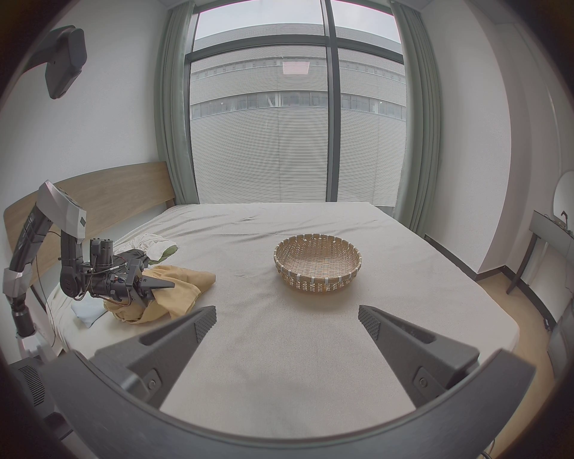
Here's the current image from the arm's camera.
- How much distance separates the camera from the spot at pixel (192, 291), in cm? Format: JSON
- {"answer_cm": 35.8}
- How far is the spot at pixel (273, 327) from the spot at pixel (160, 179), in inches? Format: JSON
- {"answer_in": 63.6}
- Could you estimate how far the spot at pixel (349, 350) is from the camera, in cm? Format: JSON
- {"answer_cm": 26.0}
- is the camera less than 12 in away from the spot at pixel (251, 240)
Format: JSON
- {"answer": false}
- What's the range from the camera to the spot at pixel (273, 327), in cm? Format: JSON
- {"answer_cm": 32.4}
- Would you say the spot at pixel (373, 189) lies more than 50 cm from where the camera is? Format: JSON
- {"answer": true}
